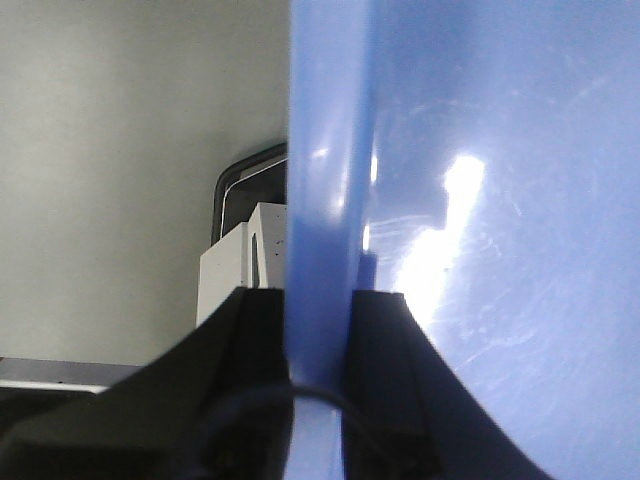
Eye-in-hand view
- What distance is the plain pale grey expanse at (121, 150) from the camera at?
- Estimated at 0.987 metres.
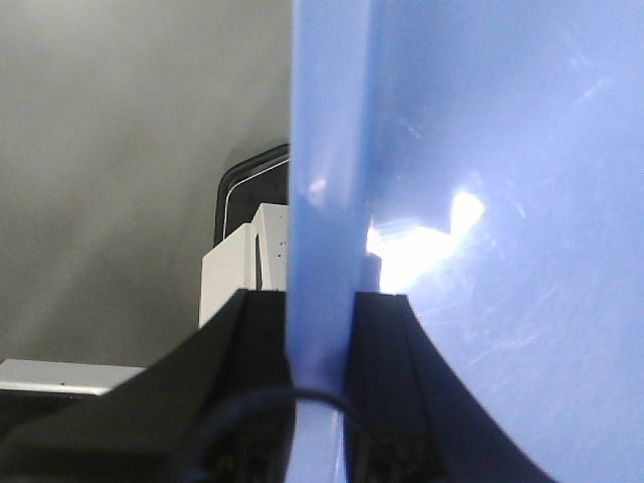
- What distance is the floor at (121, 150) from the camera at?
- Estimated at 0.980 metres.
